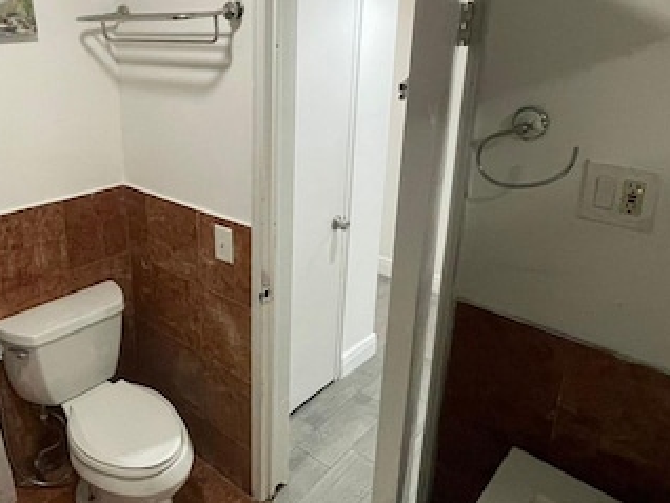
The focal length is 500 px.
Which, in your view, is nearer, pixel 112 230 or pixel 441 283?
pixel 441 283

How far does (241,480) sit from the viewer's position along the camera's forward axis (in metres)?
2.00

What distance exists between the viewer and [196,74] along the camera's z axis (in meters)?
1.48

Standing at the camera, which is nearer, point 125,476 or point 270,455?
point 125,476

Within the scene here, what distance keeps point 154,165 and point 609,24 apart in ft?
4.61

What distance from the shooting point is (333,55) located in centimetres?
186

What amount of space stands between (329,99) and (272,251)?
0.71m

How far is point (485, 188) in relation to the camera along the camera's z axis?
1.16m

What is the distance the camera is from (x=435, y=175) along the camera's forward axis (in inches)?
27.0

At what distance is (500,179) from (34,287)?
1541 mm

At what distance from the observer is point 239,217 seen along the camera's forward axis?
1567 millimetres

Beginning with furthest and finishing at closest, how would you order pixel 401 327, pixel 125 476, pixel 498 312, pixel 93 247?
pixel 93 247 > pixel 125 476 > pixel 498 312 > pixel 401 327

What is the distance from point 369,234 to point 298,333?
0.65 m

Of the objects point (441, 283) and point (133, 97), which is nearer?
point (441, 283)

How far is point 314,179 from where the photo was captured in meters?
1.98

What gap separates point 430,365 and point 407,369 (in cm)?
56

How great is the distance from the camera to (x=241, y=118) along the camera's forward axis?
1446 mm

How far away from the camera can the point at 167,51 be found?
1.51 m

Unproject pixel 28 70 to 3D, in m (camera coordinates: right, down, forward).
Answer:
(-1.01, -0.60, 1.43)

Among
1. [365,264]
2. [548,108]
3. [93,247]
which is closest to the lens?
[548,108]

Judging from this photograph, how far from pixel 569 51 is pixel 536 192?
0.29 metres

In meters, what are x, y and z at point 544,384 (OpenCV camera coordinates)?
(0.44, 0.27, 1.23)

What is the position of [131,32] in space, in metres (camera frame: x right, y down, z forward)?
(-0.71, -0.77, 1.55)
